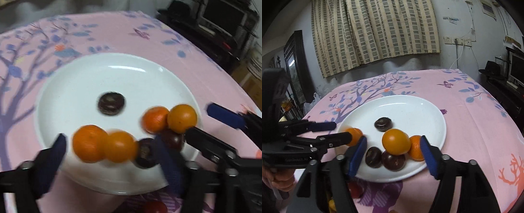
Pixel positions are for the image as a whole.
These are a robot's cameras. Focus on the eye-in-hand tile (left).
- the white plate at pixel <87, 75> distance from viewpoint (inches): 10.3
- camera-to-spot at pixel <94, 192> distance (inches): 6.0
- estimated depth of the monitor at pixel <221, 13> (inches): 38.1
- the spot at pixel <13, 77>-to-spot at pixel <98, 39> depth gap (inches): 5.6
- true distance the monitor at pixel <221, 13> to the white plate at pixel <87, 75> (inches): 55.8
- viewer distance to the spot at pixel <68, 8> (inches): 29.3
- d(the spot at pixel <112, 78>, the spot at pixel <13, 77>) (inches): 8.5
